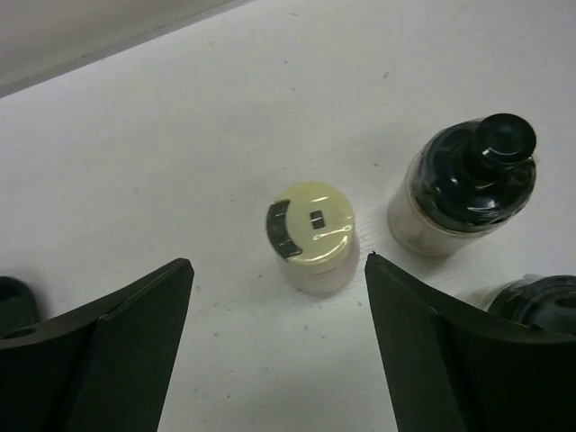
Input: Do we move right or left to line up with the black-capped bottle @ <471, 179>? Reply in plain English.
Output: Relative to my fingers, the black-capped bottle @ <471, 179> is on my right.
Input: Robot, how far forward along the tool axis is the black-capped bottle @ <471, 179> from your fingertips? Round it. Reply in plain English.
Output: Along the gripper's pointing direction, the black-capped bottle @ <471, 179> lies ahead of the fingertips by 4 cm.
